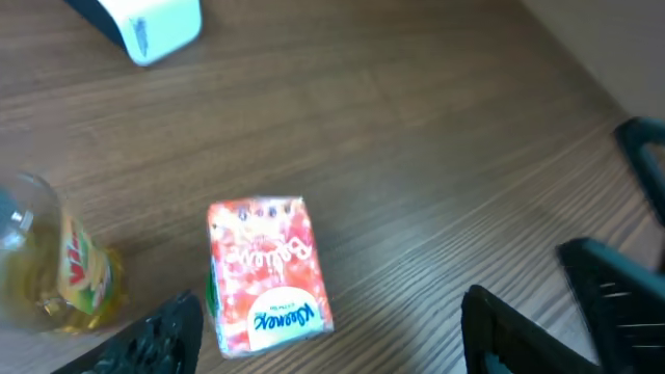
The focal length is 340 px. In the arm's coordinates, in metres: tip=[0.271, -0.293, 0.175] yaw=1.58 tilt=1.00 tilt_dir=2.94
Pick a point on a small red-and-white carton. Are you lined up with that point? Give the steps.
Small red-and-white carton: pixel (268, 279)
Spot straight below the gripper: (279, 334)
Gap right in the image ~ -0.008 m
Gap up in the image ~ 0.025 m
Image right, in the arm's axes = (cos(yaw), sin(yaw)) = (cos(1.58), sin(1.58)) = (-0.009, 1.000)
Image up, in the arm's axes = (-sin(yaw), cos(yaw)) = (-1.000, -0.009)
Move = gap right * image right + gap up * image up = -0.008 * (-0.009, 1.000) + 0.025 * (-1.000, -0.009) = (-0.025, -0.008) m
Goal = tip + move = (0.271, -0.293) + (-0.025, -0.008) = (0.246, -0.301) m
Distance to move = sqrt((-0.025)**2 + (-0.008)**2) = 0.026 m
Lined up (within 0.02 m)? 0.026 >= 0.02, so no
